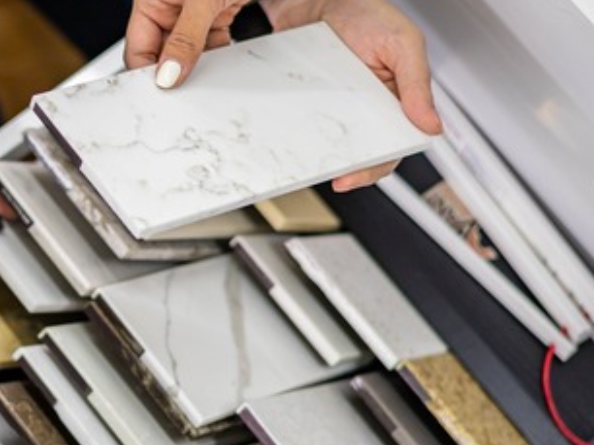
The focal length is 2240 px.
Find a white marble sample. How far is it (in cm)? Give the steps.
Pixel: (228, 129)
Edge pixels: (68, 152), (398, 102)
Apparent span = √((398 - 68)² + (152 - 102)²) = 334 px
Real span ≈ 17.5 cm
Distance = focal length × real span / apparent span = 2240 × 17.5 / 334 = 117.4 cm
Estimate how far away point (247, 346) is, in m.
1.23
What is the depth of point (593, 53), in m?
1.20
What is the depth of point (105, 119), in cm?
115.2
